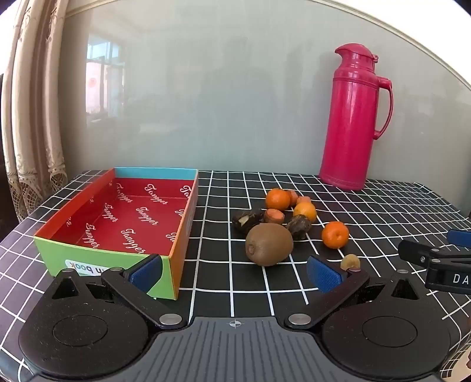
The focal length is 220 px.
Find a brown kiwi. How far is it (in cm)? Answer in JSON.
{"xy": [268, 241], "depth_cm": 23.9}
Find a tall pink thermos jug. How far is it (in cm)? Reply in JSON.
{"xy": [352, 133], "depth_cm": 46.7}
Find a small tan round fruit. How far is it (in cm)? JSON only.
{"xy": [350, 260], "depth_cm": 23.5}
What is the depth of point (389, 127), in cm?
56.6
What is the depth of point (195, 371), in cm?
3.9
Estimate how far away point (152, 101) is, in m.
0.517
